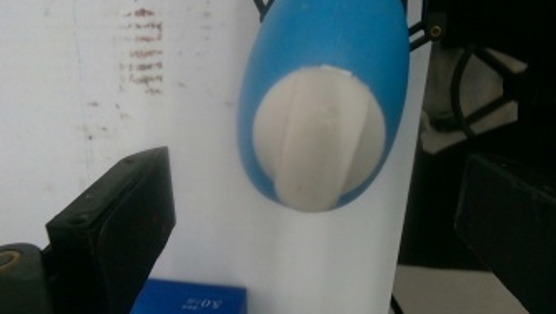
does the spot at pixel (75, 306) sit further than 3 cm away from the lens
yes
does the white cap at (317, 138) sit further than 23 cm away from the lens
no
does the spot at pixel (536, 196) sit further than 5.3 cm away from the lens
yes
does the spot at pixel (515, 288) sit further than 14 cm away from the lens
no
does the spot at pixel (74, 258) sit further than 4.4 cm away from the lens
yes
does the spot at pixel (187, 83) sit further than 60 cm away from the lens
no
